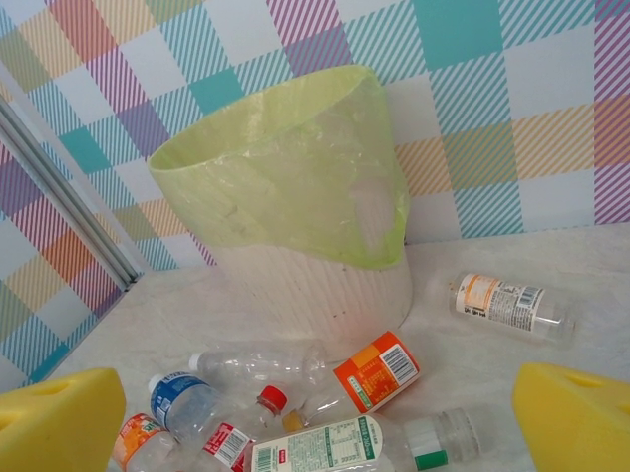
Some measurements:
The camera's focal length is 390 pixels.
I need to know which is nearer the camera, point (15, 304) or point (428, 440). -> point (428, 440)
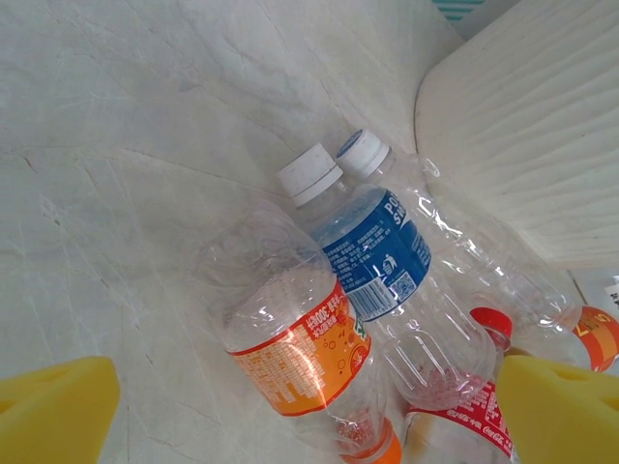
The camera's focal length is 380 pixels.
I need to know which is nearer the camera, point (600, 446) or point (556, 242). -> point (600, 446)
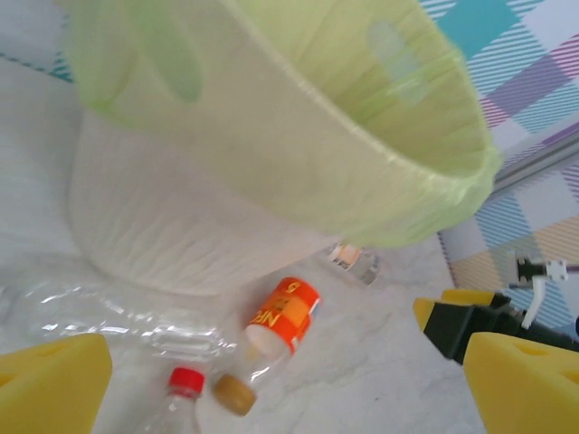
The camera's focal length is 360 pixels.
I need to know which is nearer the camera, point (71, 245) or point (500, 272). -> point (71, 245)
